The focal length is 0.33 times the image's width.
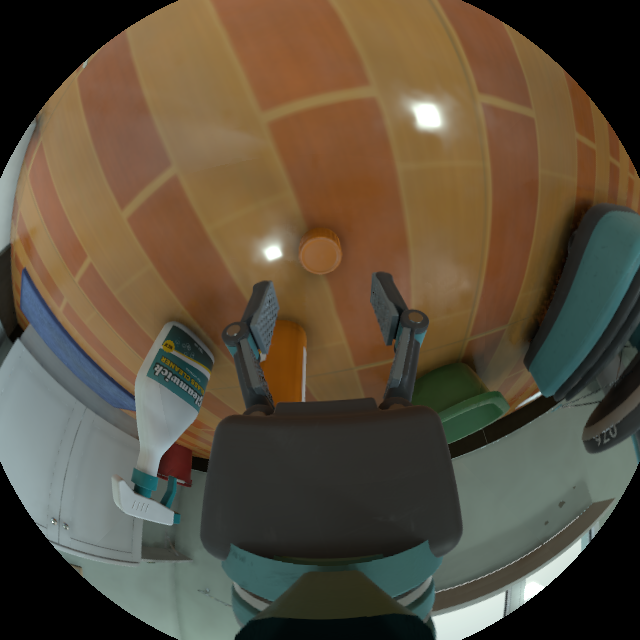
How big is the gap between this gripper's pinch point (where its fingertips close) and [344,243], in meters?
0.088

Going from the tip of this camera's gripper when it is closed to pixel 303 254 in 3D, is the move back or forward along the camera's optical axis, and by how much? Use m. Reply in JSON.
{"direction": "forward", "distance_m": 0.042}

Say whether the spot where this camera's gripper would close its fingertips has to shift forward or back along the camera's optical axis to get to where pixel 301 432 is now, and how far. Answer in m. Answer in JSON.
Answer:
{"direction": "back", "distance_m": 0.085}

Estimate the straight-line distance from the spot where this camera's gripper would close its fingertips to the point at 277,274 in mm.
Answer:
100

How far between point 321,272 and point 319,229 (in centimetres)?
4.0

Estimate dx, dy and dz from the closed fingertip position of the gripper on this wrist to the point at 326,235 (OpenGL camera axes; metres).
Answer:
(0.003, 0.058, -0.034)

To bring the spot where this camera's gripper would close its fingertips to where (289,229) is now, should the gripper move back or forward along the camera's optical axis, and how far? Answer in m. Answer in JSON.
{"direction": "forward", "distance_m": 0.048}

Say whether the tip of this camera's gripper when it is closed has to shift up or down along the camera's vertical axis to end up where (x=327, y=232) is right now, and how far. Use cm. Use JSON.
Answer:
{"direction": "up", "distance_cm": 6.4}

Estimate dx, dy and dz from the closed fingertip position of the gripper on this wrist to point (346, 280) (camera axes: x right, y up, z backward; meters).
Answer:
(0.026, 0.029, -0.088)

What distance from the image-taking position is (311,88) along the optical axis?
9.4 cm

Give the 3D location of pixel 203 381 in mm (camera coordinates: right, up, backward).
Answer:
(-169, -89, -265)

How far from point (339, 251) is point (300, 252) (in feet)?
0.111

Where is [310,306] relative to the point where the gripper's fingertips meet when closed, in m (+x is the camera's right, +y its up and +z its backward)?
(-0.013, 0.002, -0.112)

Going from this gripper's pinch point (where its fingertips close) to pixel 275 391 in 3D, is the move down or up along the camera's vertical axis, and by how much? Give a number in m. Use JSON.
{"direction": "down", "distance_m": 0.079}

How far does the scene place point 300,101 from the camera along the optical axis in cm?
10.3

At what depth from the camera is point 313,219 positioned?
0.178 meters

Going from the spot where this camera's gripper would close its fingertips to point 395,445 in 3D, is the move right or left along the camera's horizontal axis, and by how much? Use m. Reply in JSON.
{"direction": "right", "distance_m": 0.017}

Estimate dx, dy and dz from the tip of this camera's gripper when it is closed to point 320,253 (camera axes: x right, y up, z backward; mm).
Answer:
(-2, 44, -42)

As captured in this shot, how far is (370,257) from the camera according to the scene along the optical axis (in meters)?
0.205
